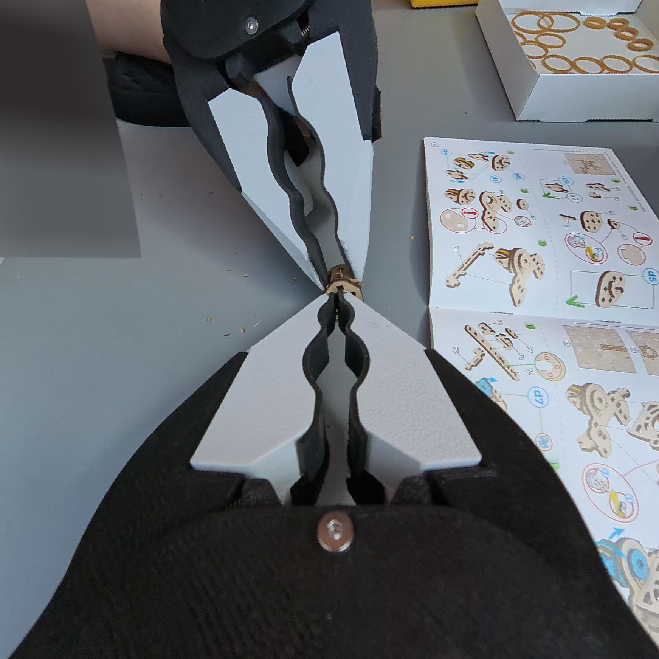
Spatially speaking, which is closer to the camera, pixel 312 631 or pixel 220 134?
pixel 312 631

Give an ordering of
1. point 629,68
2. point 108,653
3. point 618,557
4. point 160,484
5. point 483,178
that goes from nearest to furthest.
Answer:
point 108,653
point 160,484
point 618,557
point 483,178
point 629,68

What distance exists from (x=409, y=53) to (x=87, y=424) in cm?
39.1

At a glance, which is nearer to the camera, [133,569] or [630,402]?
[133,569]

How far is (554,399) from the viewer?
146mm

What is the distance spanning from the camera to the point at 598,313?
16.5 cm

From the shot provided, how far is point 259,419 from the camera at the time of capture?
0.247 ft

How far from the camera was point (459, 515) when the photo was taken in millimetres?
52

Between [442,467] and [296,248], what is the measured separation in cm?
11.8

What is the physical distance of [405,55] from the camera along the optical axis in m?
0.28

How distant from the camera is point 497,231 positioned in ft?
0.59

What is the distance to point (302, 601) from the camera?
45 millimetres

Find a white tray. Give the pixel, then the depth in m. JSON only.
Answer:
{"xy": [527, 86], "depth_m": 0.219}

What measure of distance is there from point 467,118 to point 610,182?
0.12 meters

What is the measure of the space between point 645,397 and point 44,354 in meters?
0.31

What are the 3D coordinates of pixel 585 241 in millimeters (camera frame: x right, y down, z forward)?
(154, -54, 174)

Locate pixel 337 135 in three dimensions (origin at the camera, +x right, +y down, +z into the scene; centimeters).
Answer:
(0.4, -8.5, 12.9)

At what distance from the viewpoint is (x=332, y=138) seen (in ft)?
0.42
